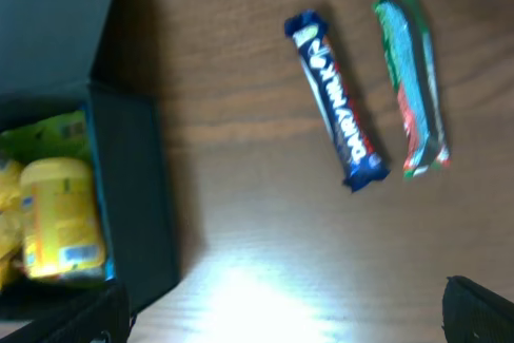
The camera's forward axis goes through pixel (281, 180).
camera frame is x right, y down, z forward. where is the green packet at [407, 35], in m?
(0.089, -0.102, 0.241)
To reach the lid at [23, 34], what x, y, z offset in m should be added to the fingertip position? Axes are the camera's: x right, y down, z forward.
(-0.221, -0.159, 0.195)
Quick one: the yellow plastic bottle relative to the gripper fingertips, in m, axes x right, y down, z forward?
(-0.165, 0.019, 0.165)
